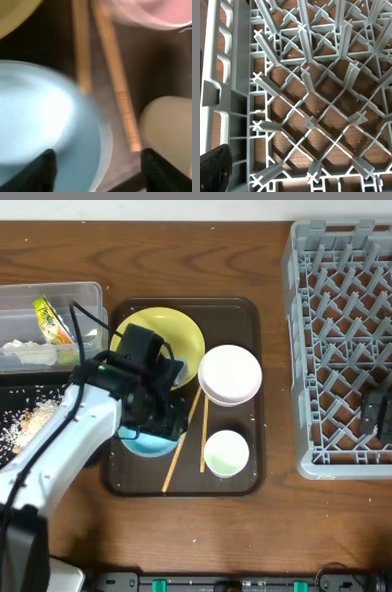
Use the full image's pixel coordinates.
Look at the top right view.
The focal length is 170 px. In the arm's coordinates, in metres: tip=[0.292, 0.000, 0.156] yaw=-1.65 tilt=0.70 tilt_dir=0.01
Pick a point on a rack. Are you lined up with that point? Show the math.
Rack: at (225, 63)
Where the gripper would land if lowered vertically: (323, 148)
Offset right in the picture ≈ -0.125 m
Offset up in the picture ≈ 0.107 m
Picture right, in the arm's axes = (cos(yaw), sin(yaw)) = (cos(-1.65), sin(-1.65)) = (-0.079, -0.997)
Picture up, in the arm's axes = (-sin(yaw), cos(yaw)) = (0.997, -0.079)
Move = offset right · picture right + offset up · picture up = -0.125 · (-0.079, -0.997) + 0.107 · (0.997, -0.079) = (0.117, 0.116) m
New position = tip + move = (0.292, 0.000) + (0.117, 0.116) = (0.409, 0.116) m
Length of the move = √(0.117² + 0.116²) = 0.165 m
Lined up (within 0.02 m)? 0.165 ≥ 0.02, so no
